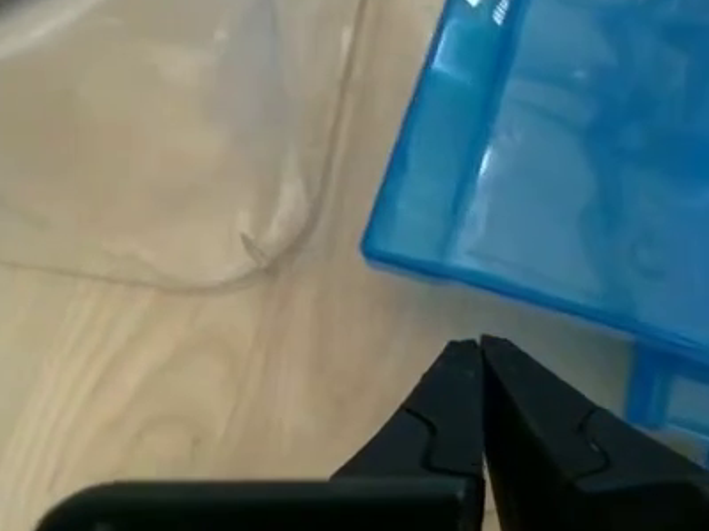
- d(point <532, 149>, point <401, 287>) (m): 0.048
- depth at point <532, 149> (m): 0.139
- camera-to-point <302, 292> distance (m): 0.140
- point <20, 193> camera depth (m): 0.150
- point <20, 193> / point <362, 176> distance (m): 0.084
